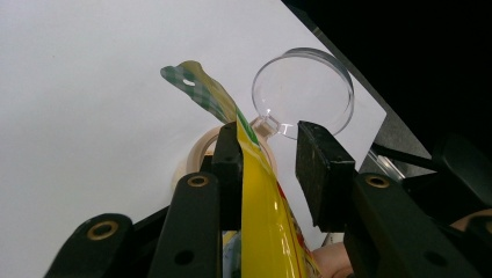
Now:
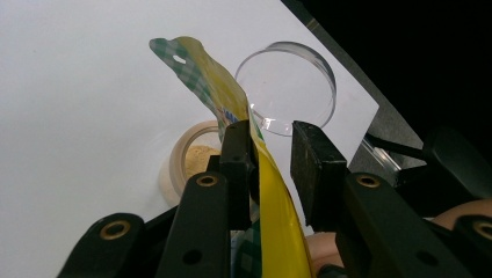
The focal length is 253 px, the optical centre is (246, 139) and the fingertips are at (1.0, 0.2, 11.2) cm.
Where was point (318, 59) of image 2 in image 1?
[335, 63]
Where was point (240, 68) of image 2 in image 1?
[258, 76]
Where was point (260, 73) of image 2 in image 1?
[277, 79]
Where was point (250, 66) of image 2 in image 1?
[267, 73]
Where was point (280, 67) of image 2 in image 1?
[297, 73]
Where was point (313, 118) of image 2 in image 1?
[330, 123]
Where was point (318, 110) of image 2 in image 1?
[335, 115]
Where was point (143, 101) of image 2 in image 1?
[157, 105]
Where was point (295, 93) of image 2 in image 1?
[311, 98]
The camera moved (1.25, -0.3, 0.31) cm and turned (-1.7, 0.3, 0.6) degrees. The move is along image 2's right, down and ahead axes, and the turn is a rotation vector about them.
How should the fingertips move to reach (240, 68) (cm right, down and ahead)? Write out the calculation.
Same point in image 1: (258, 76)
Lens distortion: small
With the camera's turn undone = (258, 76) rotated by (1.7, -0.3, -0.6) degrees = (256, 68)
Disparity in x = 256 − 240 = 16 px
Pixels from centre = 256 − 246 = 10 px
Depth = (focal length × move right − pixels from centre × move ahead) / disparity = (253 × 1.25 − 10 × 0.31) / 16 = (316.25 − 3.1) / 16 = 313.15 / 16 = 19.6 cm
Right of the camera = (x − centre x) × depth / focal length = (240 − 246) × 19.6 / 253 = -0.5 cm
Down from the camera = (y − centre y) × depth / focal length = (68 − 139) × 19.6 / 253 = -5.5 cm
From the fingertips = (right, down, depth) − fingertips = (-0.5, -5.5, 19.6) − (1.0, 0.2, 11.2) = (-1.5, -5.7, 8.4) cm
Between the fingers? no
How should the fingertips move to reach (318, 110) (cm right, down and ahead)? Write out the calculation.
Same point in image 1: (335, 115)
Lens distortion: small
With the camera's turn undone = (335, 115) rotated by (1.7, -0.3, -0.6) degrees = (334, 107)
Disparity in x = 334 − 318 = 16 px
Pixels from centre = 334 − 246 = 88 px
Depth = (focal length × move right − pixels from centre × move ahead) / disparity = (253 × 1.25 − 88 × 0.31) / 16 = (316.25 − 27.28) / 16 = 288.97 / 16 = 18.1 cm
Right of the camera = (x − centre x) × depth / focal length = (318 − 246) × 18.1 / 253 = 5.2 cm
Down from the camera = (y − centre y) × depth / focal length = (110 − 139) × 18.1 / 253 = -2.1 cm
From the fingertips = (right, down, depth) − fingertips = (5.2, -2.1, 18.1) − (1.0, 0.2, 11.2) = (4.2, -2.3, 6.9) cm
Between the fingers? no
